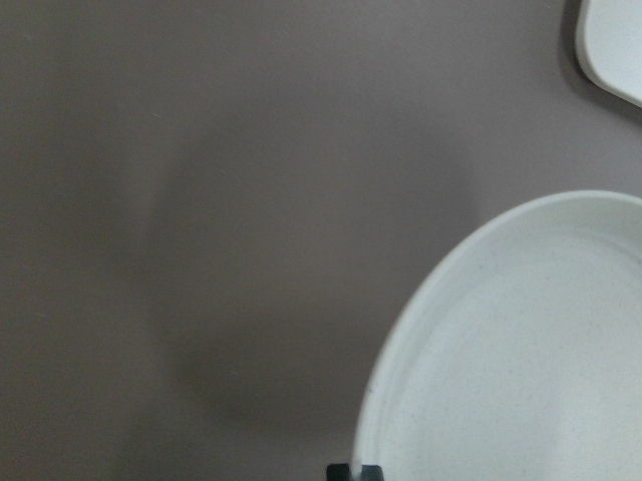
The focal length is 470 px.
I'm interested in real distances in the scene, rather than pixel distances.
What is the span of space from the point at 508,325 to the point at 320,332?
9.8cm

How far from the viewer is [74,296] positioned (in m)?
0.20

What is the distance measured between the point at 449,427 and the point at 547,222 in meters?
0.09

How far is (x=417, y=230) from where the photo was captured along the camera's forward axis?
0.890ft

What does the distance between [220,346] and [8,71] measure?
150mm

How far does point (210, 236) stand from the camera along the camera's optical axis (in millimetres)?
226

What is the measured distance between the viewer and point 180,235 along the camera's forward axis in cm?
22.1

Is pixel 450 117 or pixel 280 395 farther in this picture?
pixel 450 117

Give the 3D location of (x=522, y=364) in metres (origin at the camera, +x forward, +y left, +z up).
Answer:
(0.191, -0.082, -0.050)

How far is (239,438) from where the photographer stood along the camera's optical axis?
235mm

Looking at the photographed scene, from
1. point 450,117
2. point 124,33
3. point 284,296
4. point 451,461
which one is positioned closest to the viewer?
point 451,461

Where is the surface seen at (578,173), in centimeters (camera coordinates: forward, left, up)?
(31.8, -17.5, 4.7)

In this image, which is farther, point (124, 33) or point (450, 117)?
point (450, 117)

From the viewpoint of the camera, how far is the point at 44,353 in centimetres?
20.1

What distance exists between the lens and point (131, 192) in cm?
21.2

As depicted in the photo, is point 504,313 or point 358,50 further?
point 358,50

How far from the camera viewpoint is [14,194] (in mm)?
194

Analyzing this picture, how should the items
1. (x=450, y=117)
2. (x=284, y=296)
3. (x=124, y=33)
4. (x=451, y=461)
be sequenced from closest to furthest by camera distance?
(x=451, y=461), (x=124, y=33), (x=284, y=296), (x=450, y=117)

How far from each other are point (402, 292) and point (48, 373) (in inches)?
7.11

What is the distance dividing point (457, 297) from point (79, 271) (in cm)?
16.1

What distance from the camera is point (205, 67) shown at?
0.22 m

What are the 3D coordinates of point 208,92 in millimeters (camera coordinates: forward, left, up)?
(223, 54, 72)

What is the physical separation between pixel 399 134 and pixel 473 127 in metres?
0.05
